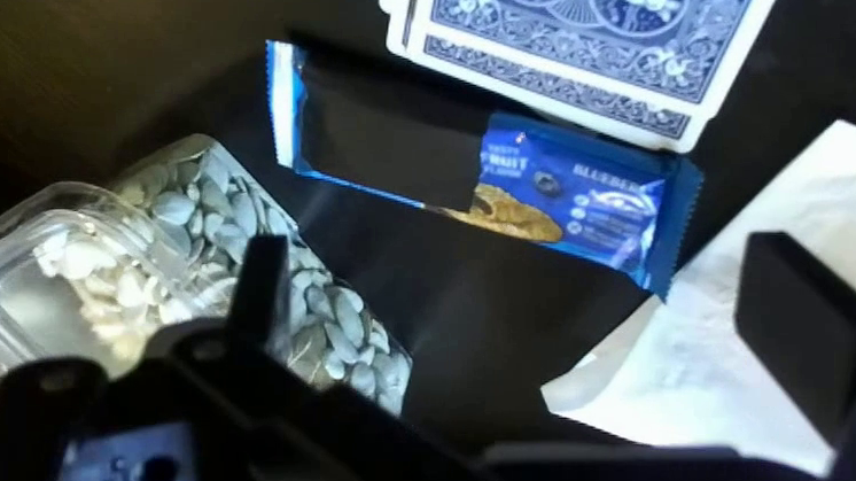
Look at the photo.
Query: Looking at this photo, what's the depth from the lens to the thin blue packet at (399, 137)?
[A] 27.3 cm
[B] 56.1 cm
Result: A
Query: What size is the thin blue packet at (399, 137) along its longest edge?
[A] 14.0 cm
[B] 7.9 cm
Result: A
